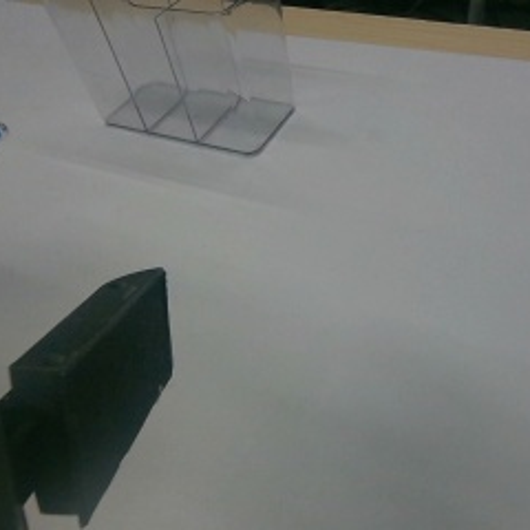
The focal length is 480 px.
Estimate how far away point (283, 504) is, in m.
0.168
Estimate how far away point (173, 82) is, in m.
0.275
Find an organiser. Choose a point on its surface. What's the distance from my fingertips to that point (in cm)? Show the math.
Where the fingertips would meet: pixel (350, 292), depth: about 11.2 cm
Organiser: pixel (199, 76), depth: about 26.2 cm
Ahead = object depth - fingertip depth = 26.2 - 11.2 = 15.0 cm
Right of the fingertips: about -7.1 cm
Down from the fingertips: about -10.9 cm
Straight-line distance = sqrt(ahead^2 + right^2 + down^2) = sqrt(15.0^2 + (-7.1)^2 + (-10.9)^2) = 19.9 cm
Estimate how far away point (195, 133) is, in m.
0.302
